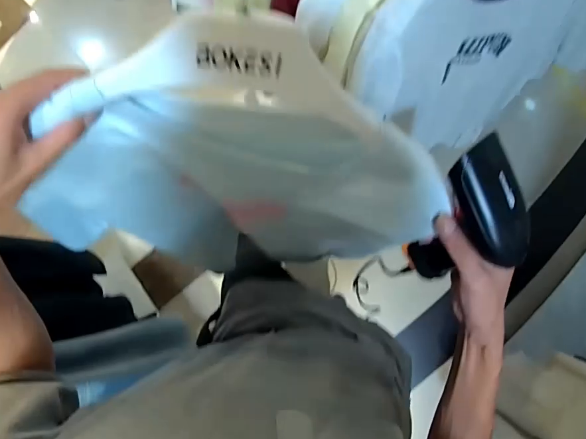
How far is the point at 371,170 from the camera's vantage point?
0.30 m

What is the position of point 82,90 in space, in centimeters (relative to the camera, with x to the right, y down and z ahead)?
(-12.5, -8.5, 22.1)

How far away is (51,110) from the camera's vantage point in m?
0.23

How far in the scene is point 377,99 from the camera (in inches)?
13.96

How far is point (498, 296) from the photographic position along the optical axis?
317 mm

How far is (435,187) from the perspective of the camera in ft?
0.97

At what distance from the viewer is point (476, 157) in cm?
26.9

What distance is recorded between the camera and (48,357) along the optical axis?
0.33 metres

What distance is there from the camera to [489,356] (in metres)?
0.34

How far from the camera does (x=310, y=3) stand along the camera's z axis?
11.85 inches
